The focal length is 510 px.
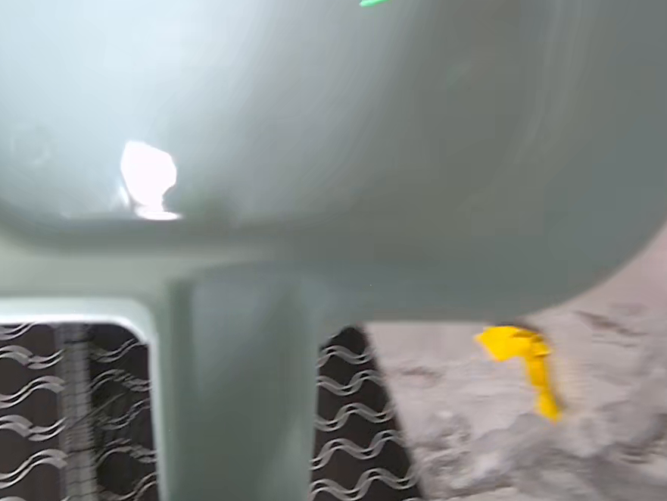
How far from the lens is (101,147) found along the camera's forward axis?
0.213 feet

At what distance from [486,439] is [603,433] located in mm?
124

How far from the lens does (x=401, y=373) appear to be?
2.157 feet

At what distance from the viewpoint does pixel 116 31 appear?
6.3 centimetres

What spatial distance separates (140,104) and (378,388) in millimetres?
729

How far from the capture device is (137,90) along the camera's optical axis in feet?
0.213

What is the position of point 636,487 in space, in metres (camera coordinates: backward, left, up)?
(-0.428, -0.219, -0.166)

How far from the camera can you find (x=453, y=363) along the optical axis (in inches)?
22.92

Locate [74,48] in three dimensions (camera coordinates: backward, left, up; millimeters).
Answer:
(-62, 35, 25)

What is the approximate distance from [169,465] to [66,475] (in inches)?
21.61

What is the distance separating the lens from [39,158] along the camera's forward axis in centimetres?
6.3

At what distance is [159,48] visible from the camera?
0.064m

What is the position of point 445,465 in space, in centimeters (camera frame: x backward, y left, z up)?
(-59.8, -11.7, -22.4)

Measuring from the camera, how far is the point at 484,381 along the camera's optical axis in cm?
54.8

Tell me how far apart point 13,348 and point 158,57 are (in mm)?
626

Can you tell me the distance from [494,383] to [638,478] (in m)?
0.135

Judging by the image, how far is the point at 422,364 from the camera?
0.627 meters
